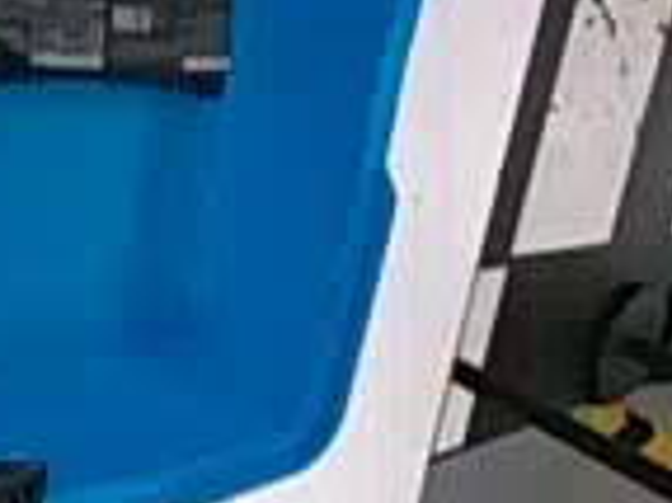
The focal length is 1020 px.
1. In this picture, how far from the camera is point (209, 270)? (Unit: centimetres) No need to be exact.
It's 43 cm away.
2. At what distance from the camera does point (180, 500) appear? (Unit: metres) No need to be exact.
Looks like 0.37 m.
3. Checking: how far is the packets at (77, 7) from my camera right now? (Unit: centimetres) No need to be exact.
Somewhere near 32 cm.
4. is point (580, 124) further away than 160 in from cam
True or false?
False
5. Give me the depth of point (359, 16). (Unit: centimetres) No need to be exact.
I'd say 37 cm.
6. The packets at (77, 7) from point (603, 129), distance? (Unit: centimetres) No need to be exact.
Just about 197 cm.
